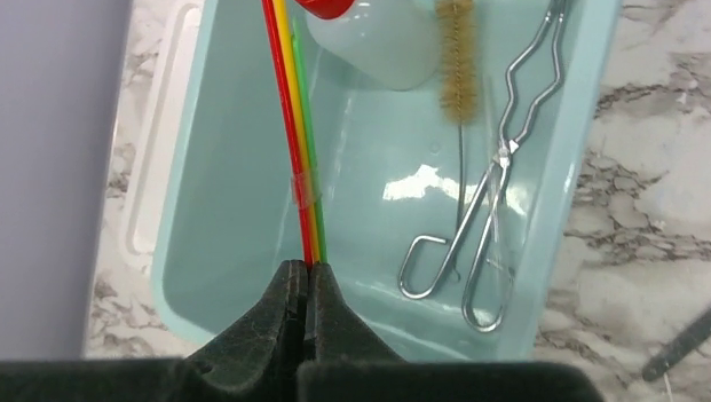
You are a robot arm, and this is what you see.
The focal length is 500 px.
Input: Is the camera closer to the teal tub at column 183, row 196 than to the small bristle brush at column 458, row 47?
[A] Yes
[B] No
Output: [A]
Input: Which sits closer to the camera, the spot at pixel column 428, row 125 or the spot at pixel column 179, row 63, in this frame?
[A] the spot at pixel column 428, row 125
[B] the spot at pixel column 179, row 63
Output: [A]
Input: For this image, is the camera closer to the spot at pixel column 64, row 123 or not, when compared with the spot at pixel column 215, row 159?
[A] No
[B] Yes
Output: [A]
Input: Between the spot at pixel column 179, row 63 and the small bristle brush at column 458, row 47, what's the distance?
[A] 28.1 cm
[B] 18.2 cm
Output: [A]
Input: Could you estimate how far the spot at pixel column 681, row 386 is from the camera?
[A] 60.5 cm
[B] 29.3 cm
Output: [B]
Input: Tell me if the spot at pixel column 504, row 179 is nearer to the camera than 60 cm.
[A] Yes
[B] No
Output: [A]
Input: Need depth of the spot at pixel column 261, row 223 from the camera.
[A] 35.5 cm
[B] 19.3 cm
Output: [A]
